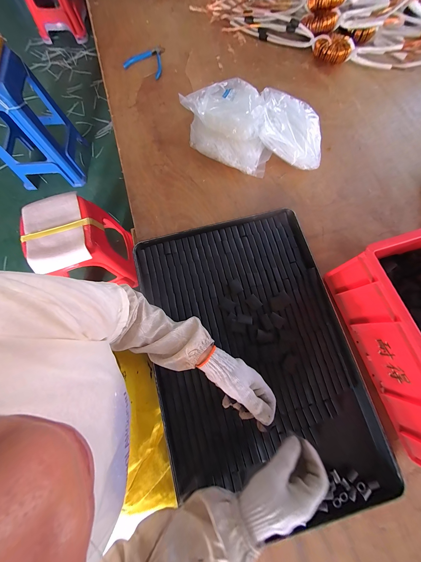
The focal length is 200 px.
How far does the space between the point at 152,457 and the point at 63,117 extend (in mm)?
2054

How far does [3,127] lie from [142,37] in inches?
40.23

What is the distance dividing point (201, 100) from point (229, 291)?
49.9 centimetres

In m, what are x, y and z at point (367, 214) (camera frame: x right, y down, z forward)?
(0.417, -0.175, 0.536)

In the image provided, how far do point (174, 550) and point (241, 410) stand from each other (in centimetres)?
18.8

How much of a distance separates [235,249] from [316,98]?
24.38 inches

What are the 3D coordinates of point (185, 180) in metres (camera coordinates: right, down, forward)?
(-0.069, -0.278, 0.558)

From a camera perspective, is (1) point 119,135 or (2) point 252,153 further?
(1) point 119,135

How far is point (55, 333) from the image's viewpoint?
0.619 feet

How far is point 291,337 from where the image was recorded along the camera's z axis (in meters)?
0.422

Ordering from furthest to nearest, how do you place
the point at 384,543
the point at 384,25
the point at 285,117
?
1. the point at 384,25
2. the point at 285,117
3. the point at 384,543

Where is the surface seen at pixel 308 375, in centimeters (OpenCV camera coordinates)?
(20.1, 19.4, 41.4)

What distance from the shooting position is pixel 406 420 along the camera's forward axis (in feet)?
1.243

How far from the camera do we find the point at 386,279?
0.333 m

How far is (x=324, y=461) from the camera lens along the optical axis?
385 millimetres

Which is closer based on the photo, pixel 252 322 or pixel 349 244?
pixel 252 322

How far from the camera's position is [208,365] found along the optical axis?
0.349 m

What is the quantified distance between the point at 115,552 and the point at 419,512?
1.784ft

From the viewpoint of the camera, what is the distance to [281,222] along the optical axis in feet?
1.630

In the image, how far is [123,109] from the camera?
62.3 centimetres

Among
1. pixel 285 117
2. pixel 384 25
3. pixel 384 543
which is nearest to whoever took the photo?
pixel 384 543

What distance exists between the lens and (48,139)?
4.089 feet

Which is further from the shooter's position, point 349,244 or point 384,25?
point 384,25
